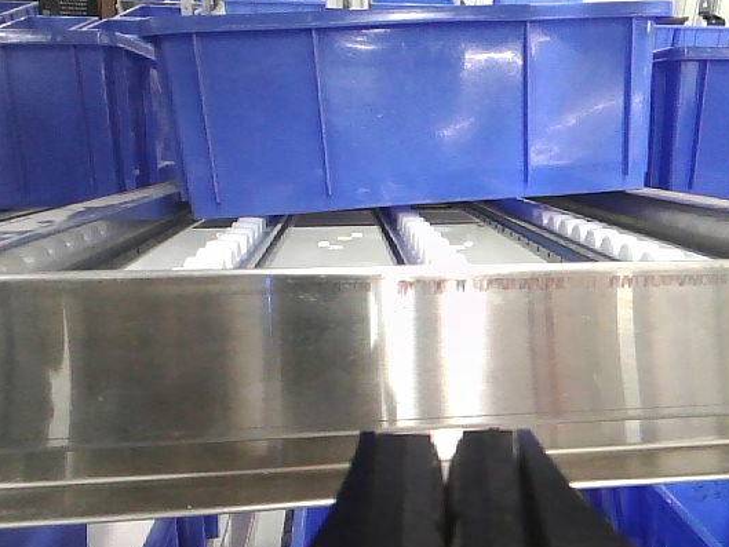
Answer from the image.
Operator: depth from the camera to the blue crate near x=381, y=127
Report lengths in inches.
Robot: 24.4 inches
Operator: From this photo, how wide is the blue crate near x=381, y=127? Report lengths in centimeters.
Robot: 16.5 centimeters
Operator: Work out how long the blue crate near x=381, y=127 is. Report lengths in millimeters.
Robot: 434 millimeters
